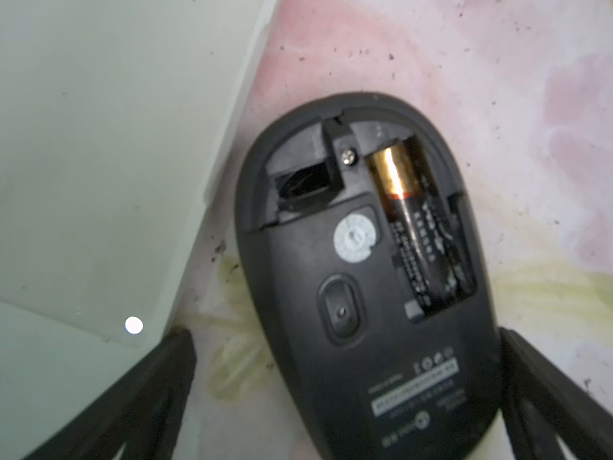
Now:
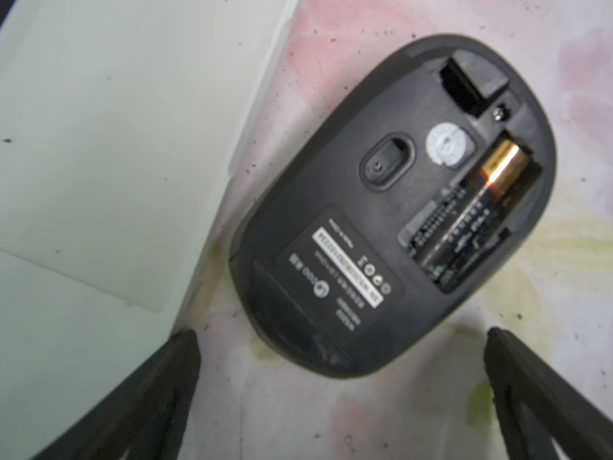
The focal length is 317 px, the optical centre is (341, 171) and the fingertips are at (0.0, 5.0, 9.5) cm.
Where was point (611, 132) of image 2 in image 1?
[591, 173]
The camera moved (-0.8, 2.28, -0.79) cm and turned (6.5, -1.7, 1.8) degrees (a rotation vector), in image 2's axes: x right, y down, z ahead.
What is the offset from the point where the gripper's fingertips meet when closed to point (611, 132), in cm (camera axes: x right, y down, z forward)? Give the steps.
In image 1: (591, 173)
Lens distortion: small
Without the rotation = (591, 173) rotated by (-6.5, 1.7, -1.8) degrees = (609, 201)
Shift in y = 201 − 132 = 69 px
Pixels from centre = 201 − 171 = 30 px
Depth = (focal length × move down − pixels from centre × move ahead) / shift = (317 × 2.28 − 30 × (-0.79)) / 69 = (722.76 − (-23.7)) / 69 = 746.46 / 69 = 10.8 cm
Right of the camera = (x − centre x) × depth / focal length = (611 − 341) × 10.8 / 317 = 9.2 cm
Down from the camera = (y − centre y) × depth / focal length = (132 − 171) × 10.8 / 317 = -1.3 cm
From the fingertips = (right, down, depth) − fingertips = (9.2, -1.3, 10.8) − (0.0, 5.0, 9.5) = (9.2, -6.3, 1.3) cm
If I closed now, would that point be between the fingertips? no
